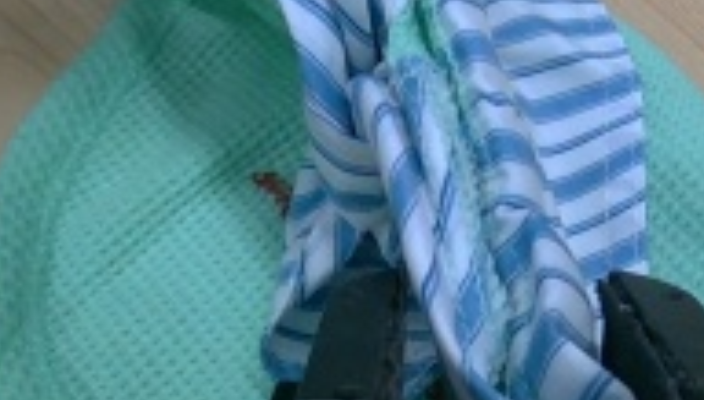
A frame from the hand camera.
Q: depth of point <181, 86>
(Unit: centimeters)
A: around 17.2 centimeters
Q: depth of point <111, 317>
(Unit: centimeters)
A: around 14.8 centimeters
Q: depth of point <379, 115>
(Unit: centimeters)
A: around 9.7 centimeters
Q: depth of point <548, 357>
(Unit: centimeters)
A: around 8.2 centimeters
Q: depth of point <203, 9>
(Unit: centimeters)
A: around 18.0 centimeters
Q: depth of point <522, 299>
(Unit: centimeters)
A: around 8.6 centimeters
